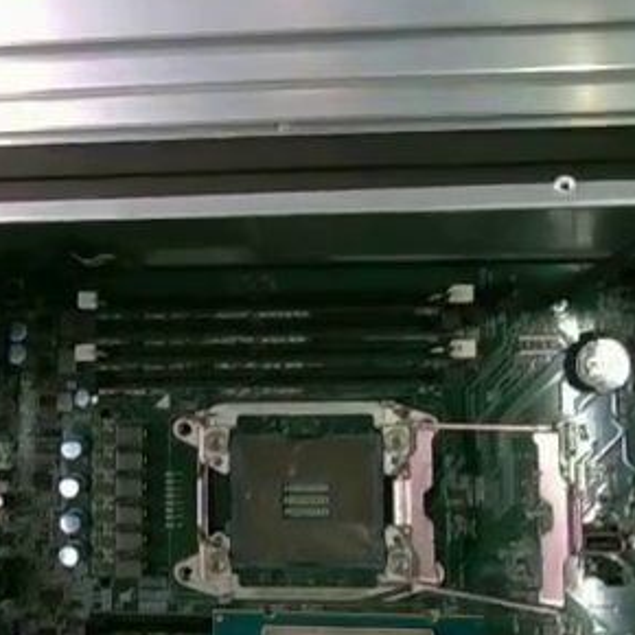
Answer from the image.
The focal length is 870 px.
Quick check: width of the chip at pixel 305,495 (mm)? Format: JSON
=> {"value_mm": 59}
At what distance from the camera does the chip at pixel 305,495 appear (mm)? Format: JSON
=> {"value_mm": 334}
